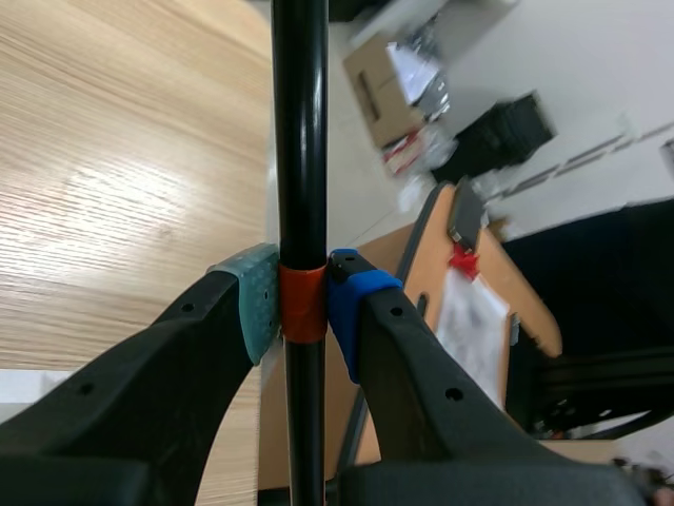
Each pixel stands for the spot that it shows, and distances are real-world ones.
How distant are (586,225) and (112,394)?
3.378ft

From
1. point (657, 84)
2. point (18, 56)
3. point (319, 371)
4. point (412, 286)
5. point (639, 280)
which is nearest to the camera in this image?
point (319, 371)

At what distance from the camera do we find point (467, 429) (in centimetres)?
5.8

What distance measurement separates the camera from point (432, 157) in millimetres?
2066

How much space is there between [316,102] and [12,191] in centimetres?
28.8

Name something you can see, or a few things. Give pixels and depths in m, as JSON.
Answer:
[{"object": "black rod", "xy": [300, 136], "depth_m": 0.095}]

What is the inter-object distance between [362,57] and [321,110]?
6.593 ft

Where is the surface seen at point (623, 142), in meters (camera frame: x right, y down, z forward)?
(1.168, -0.451, 1.696)

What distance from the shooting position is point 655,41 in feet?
5.16

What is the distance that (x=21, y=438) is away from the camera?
0.172 ft

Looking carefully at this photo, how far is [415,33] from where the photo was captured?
1.95m

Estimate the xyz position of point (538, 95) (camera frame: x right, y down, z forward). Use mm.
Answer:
(886, -708, 1858)

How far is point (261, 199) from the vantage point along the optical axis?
430 mm

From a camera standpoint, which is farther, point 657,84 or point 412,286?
point 657,84

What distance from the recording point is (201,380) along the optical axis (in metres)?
0.08

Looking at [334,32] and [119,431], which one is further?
[334,32]

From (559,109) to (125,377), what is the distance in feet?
7.01

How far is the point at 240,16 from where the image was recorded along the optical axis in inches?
19.23
